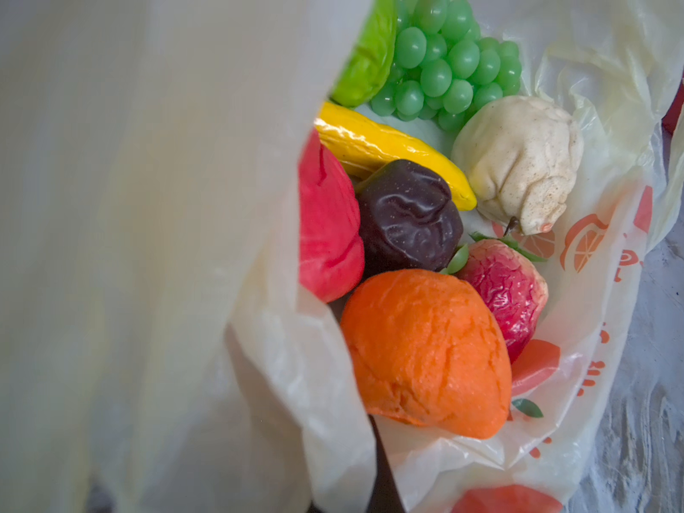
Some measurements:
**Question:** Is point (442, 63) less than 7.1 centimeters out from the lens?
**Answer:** No

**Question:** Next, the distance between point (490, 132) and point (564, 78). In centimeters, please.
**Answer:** Around 9.0 centimeters

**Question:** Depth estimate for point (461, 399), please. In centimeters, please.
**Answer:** Around 8.7 centimeters

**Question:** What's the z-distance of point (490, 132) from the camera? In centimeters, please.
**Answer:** Around 15.5 centimeters

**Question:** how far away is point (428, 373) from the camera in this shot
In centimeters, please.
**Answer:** Around 8.8 centimeters

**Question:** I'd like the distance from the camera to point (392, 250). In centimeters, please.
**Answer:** Around 11.8 centimeters

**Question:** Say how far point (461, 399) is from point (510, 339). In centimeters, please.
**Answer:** Around 6.1 centimeters

